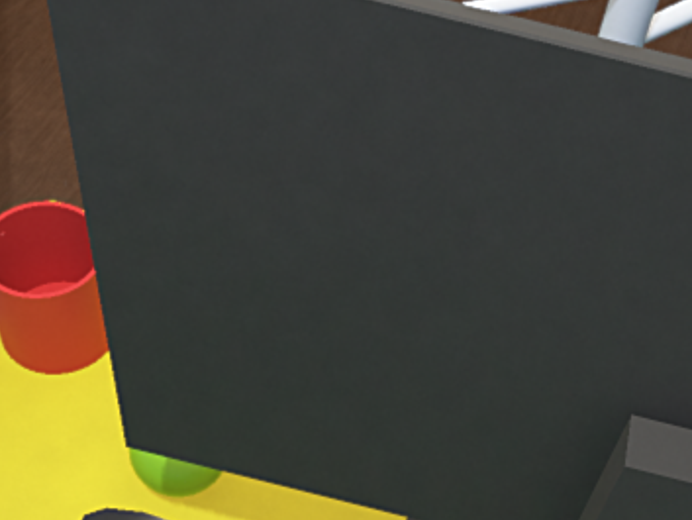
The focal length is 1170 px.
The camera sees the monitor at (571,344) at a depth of 0.45 m.
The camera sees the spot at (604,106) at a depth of 0.36 m.
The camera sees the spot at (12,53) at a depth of 1.93 m.
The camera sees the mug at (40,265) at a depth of 0.82 m.
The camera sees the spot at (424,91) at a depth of 0.38 m.
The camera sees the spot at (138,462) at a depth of 0.72 m.
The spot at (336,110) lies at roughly 0.39 m from the camera.
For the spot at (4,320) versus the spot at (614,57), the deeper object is the spot at (4,320).
